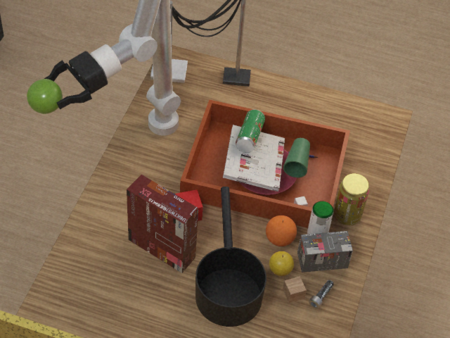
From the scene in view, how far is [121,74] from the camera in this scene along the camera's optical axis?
3772 millimetres

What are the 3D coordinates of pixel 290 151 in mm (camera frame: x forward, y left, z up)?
(2564, -175, 46)

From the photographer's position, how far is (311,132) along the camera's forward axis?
264.8 centimetres

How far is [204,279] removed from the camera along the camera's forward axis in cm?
237.9

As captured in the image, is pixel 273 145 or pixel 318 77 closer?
pixel 273 145

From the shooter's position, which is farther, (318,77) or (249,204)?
(318,77)

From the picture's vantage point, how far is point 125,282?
7.758 feet

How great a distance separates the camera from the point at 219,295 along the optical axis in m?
2.352

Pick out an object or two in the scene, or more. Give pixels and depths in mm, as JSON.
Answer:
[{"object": "pot", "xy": [229, 279], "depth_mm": 2383}, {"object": "block", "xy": [294, 289], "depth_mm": 2330}]

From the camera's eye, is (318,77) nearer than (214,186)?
No

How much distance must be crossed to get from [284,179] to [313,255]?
29.3 centimetres

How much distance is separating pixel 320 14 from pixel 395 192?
0.968m

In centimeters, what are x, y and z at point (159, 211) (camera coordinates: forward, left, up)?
(225.6, 15.5, -10.0)

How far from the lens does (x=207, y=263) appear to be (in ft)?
7.678

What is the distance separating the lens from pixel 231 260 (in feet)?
7.788

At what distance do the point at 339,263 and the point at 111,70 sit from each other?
0.742 metres

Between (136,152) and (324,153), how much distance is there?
52.1cm

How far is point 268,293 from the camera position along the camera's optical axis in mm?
2369
